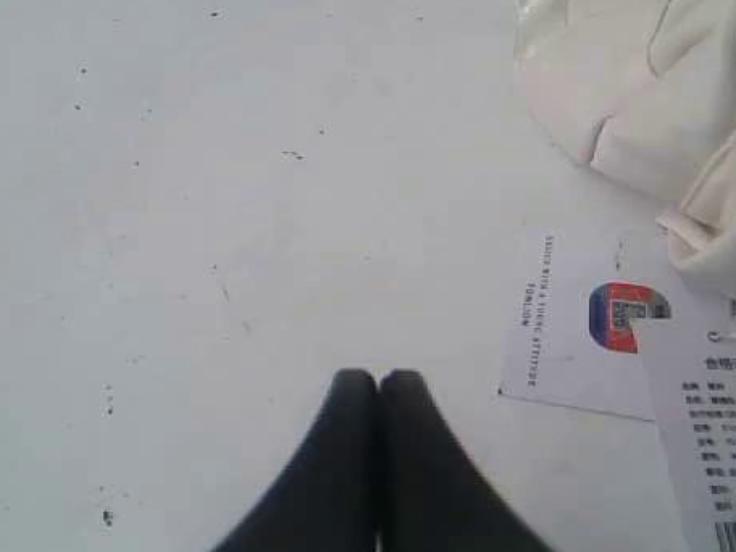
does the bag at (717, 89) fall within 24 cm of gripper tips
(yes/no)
Yes
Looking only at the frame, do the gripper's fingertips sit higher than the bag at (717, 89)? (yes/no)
No
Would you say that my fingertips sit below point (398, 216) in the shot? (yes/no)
Yes
